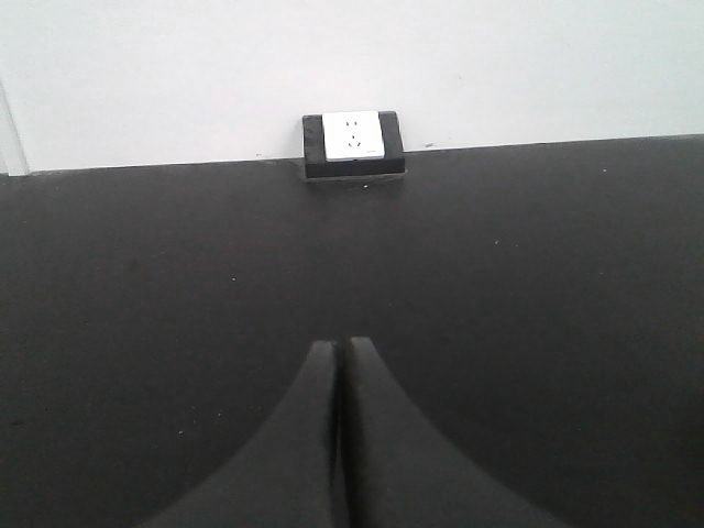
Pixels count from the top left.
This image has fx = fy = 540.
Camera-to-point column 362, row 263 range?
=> Point column 362, row 263 is at a depth of 58.5cm.
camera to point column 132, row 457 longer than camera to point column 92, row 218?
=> No.
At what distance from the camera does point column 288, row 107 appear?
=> The camera is separated from point column 288, row 107 by 82.9cm.
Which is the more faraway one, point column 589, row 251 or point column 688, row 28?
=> Between point column 589, row 251 and point column 688, row 28, the more distant from the lens is point column 688, row 28.
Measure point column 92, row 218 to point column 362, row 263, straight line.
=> Point column 92, row 218 and point column 362, row 263 are 36.4cm apart.
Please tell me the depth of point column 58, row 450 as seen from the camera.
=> In camera coordinates, point column 58, row 450 has a depth of 38.1cm.
